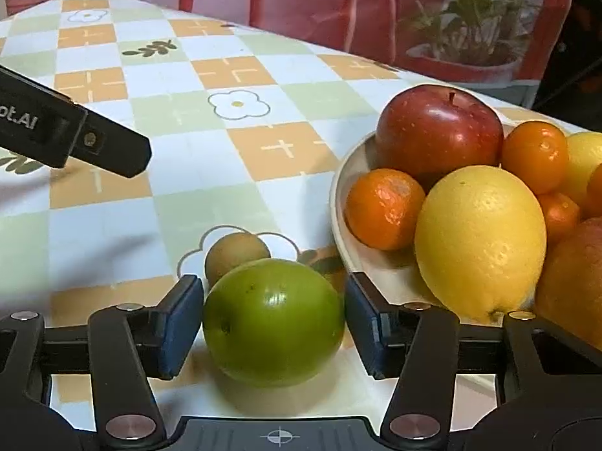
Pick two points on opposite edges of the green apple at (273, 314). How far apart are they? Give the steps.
True span ~ 3.7 cm
Opposite edges: (273, 258), (273, 386)
Apparent span = 386 - 258 = 128 px
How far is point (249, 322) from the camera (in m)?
0.127
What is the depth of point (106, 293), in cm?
19.1
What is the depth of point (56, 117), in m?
0.130
